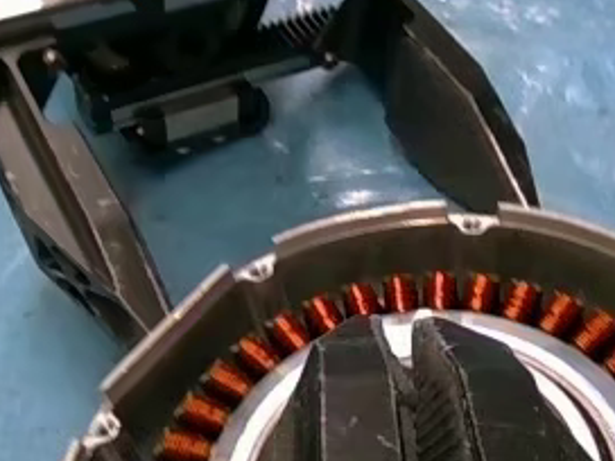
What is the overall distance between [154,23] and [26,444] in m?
0.092

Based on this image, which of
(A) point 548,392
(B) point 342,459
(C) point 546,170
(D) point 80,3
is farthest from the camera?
(C) point 546,170

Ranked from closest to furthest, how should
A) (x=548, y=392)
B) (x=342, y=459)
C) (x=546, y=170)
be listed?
(x=342, y=459), (x=548, y=392), (x=546, y=170)

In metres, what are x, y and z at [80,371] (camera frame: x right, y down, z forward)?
(-0.049, 0.031, 0.193)

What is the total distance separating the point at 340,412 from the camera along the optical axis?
0.248ft

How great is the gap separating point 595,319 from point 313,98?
0.141 metres

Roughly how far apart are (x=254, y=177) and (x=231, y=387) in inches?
4.48

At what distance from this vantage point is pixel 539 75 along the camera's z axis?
243 millimetres

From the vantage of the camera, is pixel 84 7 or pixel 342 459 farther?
pixel 84 7

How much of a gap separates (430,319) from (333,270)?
3.1cm

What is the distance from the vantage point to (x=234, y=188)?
0.226m

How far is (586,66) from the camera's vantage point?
0.795 ft

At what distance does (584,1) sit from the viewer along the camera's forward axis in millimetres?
267

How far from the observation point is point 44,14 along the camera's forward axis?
0.172 metres

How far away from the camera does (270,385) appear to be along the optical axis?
11.9 centimetres

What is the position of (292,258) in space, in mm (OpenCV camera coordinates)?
(-2, 4, 129)

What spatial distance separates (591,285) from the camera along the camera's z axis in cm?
12.8

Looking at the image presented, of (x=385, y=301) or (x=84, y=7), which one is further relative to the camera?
(x=84, y=7)

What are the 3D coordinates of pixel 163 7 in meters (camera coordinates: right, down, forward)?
(-0.030, -0.046, 0.187)

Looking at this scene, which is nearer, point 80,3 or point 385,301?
point 385,301

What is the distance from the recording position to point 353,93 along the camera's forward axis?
0.805 ft

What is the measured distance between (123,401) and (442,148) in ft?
0.357
